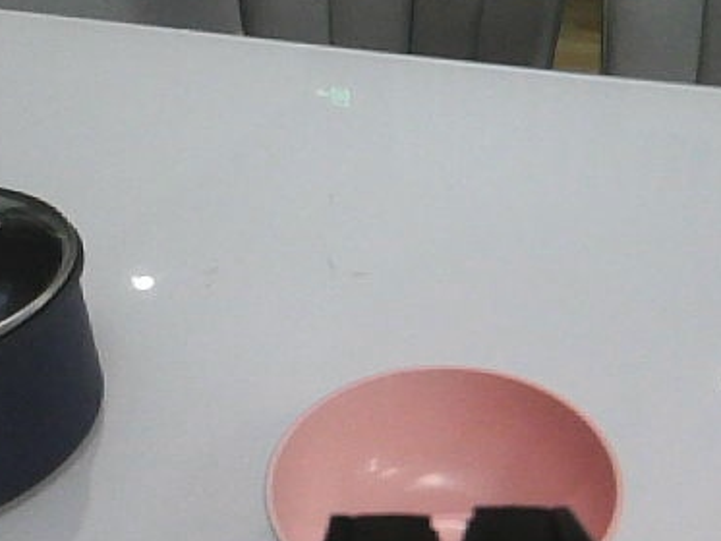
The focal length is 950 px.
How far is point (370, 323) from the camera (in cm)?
54.4
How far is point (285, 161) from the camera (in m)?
0.73
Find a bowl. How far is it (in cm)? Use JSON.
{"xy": [437, 443], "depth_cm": 40.7}
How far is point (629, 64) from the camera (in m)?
1.20
